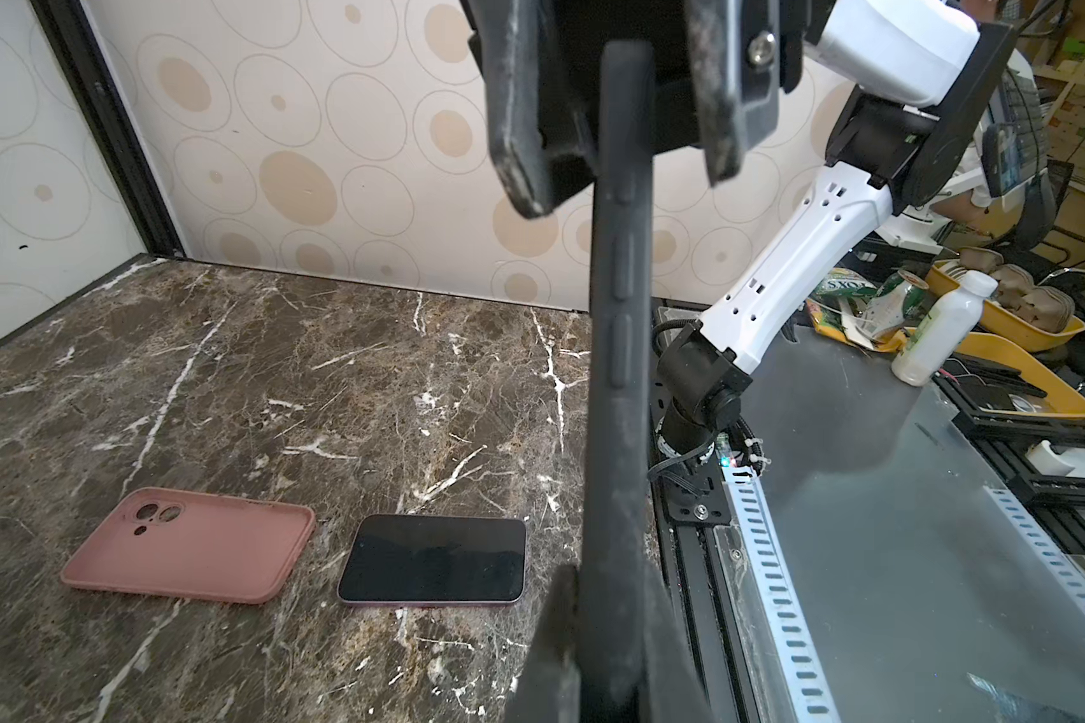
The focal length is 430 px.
Roughly how far is the black phone case seen at (619, 356) from the bare phone seen at (435, 558) in the actual scene (meters)? Answer in JSON.
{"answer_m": 0.378}

How far is the bare phone from me, looking through this camera (meters)? Answer in JSON.
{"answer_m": 0.372}

Which one is farther, camera-wise: the empty pink case seen at (190, 545) or the black phone case seen at (619, 356)? Answer in JSON.
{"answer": "empty pink case"}

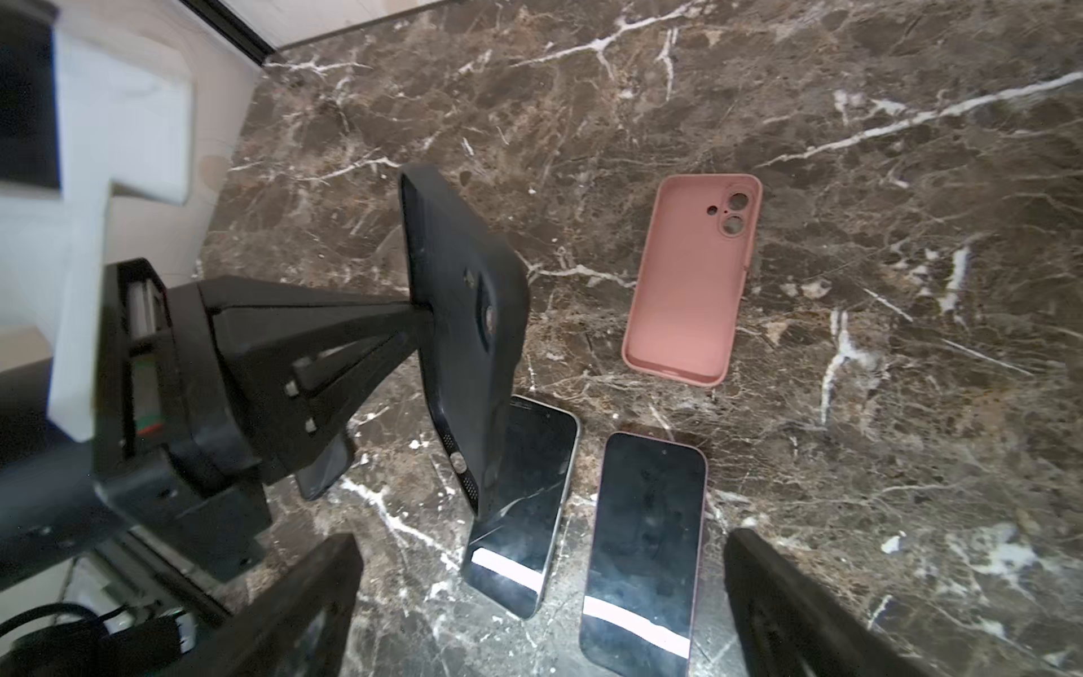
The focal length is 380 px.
Roughly how far is the pink-edged phone seen at (645, 550) from the pink case seen at (689, 281) in the actual scene (meters)? Answer in JSON.
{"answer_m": 0.182}

How far is the pink case from me, looking through this camera (meters)? Answer in JSON.
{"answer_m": 0.287}

Which one is farther, camera-wise: the pink-edged phone seen at (645, 550) or the silver-edged phone seen at (528, 469)? Answer in JSON.
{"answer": "silver-edged phone"}

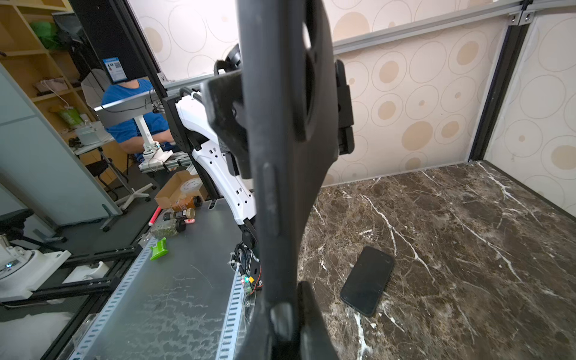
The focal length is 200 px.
How far is the black phone from me, looking through this camera (meters)? Answer in JSON.
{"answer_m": 0.457}

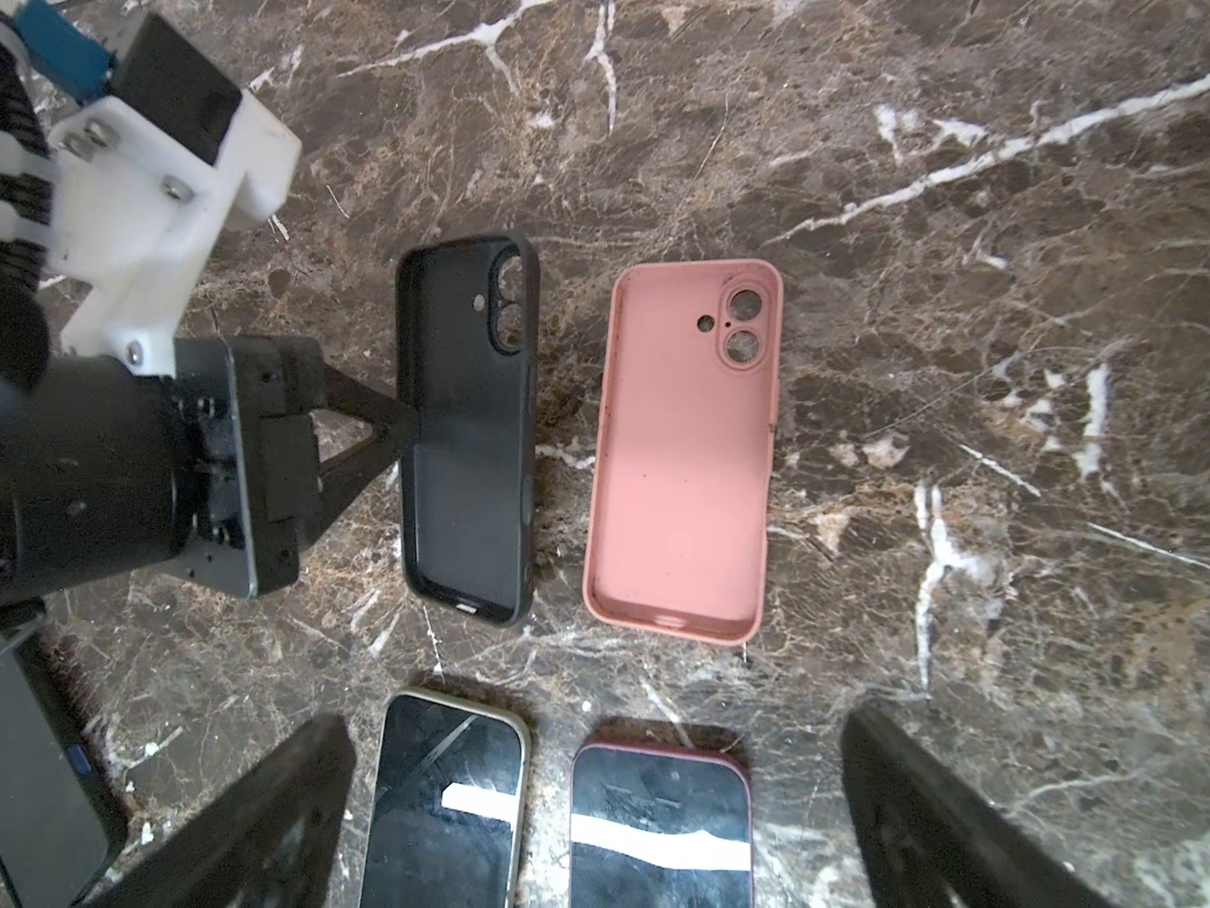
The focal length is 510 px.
How far is the empty pink case seen at (687, 456) from me, looking through this camera (meters)? Answer in JSON.
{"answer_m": 0.220}

